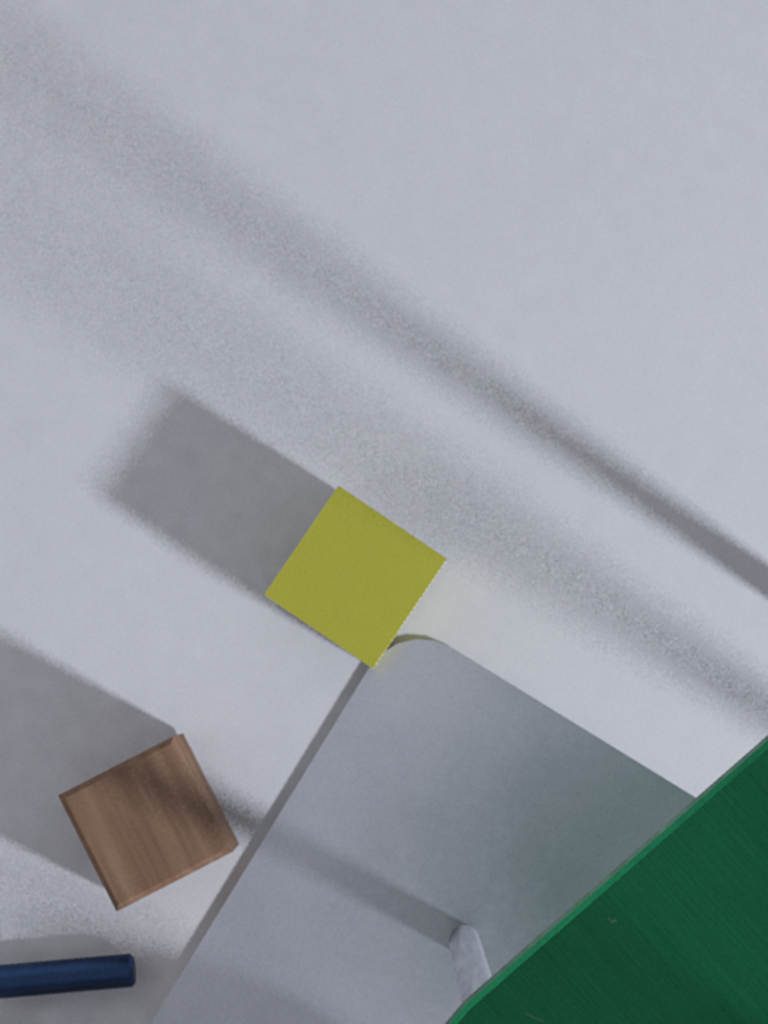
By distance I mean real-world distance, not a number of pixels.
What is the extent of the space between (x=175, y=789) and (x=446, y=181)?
17.5 cm

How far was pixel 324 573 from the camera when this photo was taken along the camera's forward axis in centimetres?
65.3

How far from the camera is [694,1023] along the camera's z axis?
17.86 inches

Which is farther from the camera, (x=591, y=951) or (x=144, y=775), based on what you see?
(x=144, y=775)

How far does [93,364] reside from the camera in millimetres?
682

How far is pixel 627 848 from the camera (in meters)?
0.673

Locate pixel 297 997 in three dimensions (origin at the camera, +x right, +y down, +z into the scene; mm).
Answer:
(-22, 125, 671)

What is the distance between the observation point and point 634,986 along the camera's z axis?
1.490ft

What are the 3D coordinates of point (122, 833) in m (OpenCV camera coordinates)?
(-0.065, 0.079, 0.643)

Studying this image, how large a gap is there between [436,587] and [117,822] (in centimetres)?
10.4

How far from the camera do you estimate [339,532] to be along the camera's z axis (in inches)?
25.73

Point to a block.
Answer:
(355,576)

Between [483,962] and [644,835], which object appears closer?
[483,962]

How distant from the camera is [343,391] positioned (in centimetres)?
68.2

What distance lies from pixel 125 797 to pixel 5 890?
0.054 m

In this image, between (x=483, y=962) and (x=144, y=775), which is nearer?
(x=483, y=962)

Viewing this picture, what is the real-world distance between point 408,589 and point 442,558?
0.012 metres

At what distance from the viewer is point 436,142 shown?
68.6cm
